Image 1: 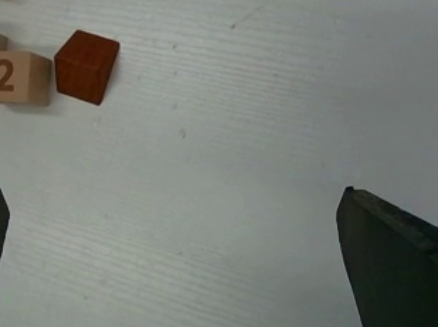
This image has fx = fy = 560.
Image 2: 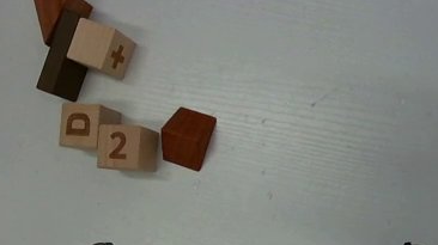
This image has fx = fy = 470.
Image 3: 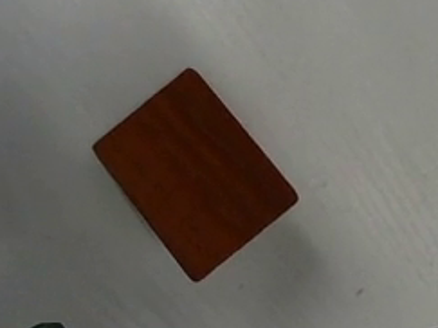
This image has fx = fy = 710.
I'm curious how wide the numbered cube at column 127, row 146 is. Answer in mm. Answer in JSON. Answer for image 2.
{"result_mm": 39}

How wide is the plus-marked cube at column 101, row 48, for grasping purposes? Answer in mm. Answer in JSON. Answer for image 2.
{"result_mm": 41}

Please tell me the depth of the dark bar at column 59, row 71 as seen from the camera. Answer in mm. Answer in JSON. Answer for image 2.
{"result_mm": 325}

